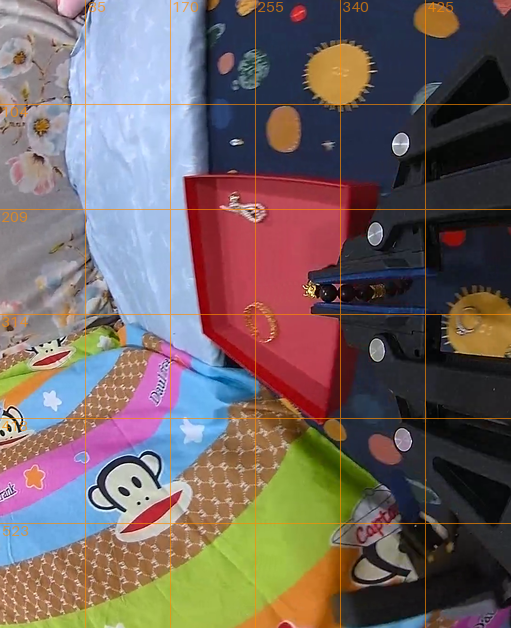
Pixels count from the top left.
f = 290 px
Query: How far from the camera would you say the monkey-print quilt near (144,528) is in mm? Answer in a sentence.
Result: From the viewpoint of this photo, the monkey-print quilt near (144,528) is 391 millimetres away.
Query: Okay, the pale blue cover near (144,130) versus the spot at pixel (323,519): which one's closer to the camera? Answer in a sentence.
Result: Between the pale blue cover near (144,130) and the spot at pixel (323,519), the one more in the foreground is the spot at pixel (323,519).
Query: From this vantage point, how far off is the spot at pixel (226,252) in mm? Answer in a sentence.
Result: The photo places the spot at pixel (226,252) at a depth of 399 millimetres.
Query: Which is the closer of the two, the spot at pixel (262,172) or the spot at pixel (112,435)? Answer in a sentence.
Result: Of the spot at pixel (262,172) and the spot at pixel (112,435), nearest the camera position is the spot at pixel (262,172).
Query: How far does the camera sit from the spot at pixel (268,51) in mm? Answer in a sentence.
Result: The spot at pixel (268,51) lies at roughly 208 millimetres from the camera.
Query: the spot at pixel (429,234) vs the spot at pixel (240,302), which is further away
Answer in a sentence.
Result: Comparing how far the spot at pixel (429,234) and the spot at pixel (240,302) are from the camera, the farther is the spot at pixel (240,302).
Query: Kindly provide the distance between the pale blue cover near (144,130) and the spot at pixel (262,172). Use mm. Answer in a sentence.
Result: The segment joining the pale blue cover near (144,130) and the spot at pixel (262,172) has a length of 277 millimetres.
